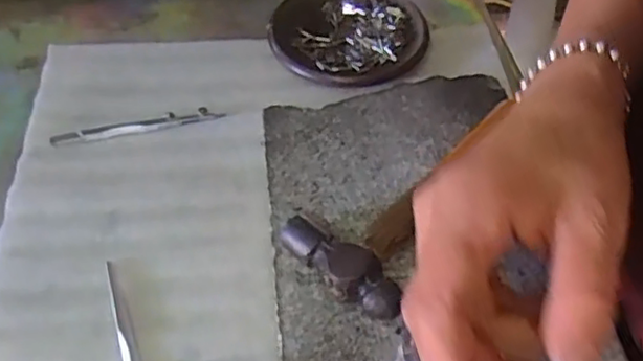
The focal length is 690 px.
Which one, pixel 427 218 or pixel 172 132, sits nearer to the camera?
pixel 427 218

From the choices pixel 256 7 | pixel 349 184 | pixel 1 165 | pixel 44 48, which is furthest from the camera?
pixel 256 7

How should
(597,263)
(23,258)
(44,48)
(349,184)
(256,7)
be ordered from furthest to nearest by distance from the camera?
(256,7), (44,48), (23,258), (349,184), (597,263)

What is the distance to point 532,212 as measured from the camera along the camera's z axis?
8.84 inches

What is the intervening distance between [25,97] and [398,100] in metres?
0.251

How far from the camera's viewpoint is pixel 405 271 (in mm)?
331

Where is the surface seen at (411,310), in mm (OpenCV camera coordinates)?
(28, 40, 218)

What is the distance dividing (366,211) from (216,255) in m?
0.100

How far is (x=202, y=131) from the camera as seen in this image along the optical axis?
456mm

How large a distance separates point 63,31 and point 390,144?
0.921ft

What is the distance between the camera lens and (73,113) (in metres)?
0.466

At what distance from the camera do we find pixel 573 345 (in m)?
0.209

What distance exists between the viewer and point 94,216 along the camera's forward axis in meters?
0.418

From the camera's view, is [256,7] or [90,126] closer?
[90,126]

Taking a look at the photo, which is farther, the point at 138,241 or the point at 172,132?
the point at 172,132

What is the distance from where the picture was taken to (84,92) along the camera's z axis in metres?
0.475

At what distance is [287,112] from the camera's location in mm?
392

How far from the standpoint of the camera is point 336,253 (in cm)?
31.0

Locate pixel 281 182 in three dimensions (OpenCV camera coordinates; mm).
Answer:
(-21, 1, 361)

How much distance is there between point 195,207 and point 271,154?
7.5 centimetres

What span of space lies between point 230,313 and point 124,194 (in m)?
0.106

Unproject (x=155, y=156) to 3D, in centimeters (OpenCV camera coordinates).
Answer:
(-10.5, -1.6, 44.5)

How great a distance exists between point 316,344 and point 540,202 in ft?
0.417
